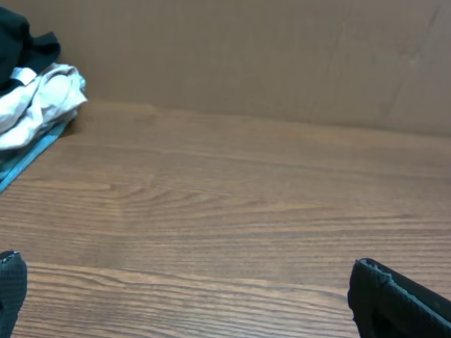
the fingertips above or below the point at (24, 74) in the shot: below
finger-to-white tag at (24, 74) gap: 40.7 cm
